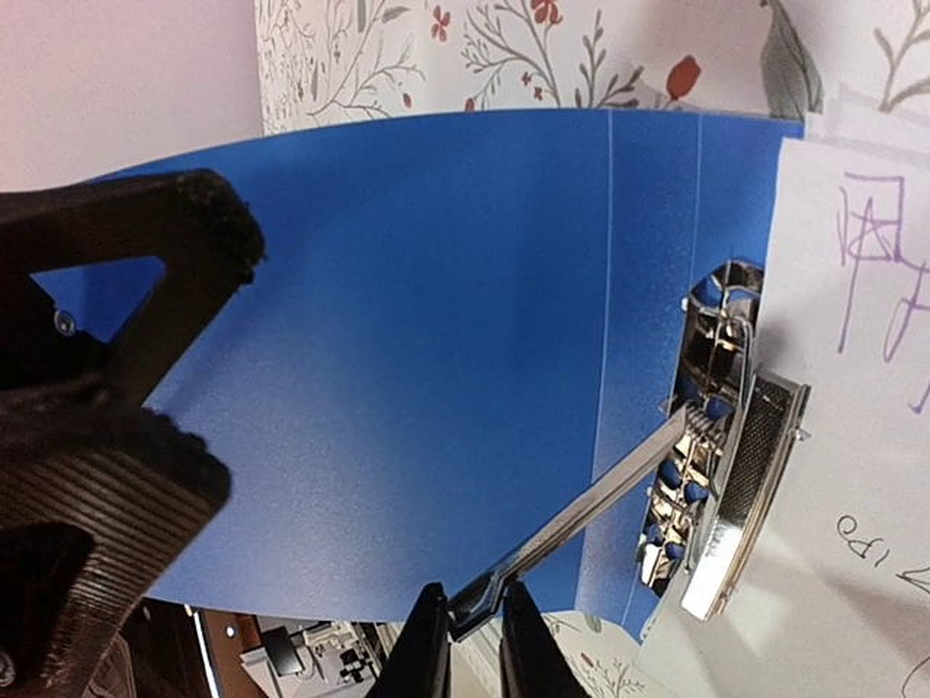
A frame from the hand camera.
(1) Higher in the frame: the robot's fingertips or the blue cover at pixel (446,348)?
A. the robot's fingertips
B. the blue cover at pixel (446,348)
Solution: B.
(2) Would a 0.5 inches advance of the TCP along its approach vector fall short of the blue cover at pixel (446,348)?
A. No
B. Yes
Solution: B.
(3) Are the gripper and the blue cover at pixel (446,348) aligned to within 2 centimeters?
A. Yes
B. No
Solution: B.
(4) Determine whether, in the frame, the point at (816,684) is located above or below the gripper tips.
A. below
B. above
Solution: A.
